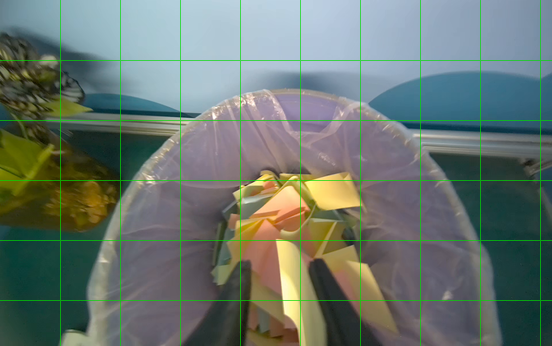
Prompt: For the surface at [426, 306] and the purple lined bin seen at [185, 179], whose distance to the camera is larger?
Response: The purple lined bin seen at [185, 179]

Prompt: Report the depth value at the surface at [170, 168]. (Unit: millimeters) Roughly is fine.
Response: Approx. 171 mm

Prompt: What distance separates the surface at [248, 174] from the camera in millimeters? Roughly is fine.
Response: Approx. 267 mm

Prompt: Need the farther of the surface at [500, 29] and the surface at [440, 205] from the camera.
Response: The surface at [500, 29]

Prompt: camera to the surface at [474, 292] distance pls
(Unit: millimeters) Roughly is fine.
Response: Approx. 109 mm

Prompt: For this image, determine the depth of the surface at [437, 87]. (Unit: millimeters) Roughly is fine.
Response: Approx. 322 mm

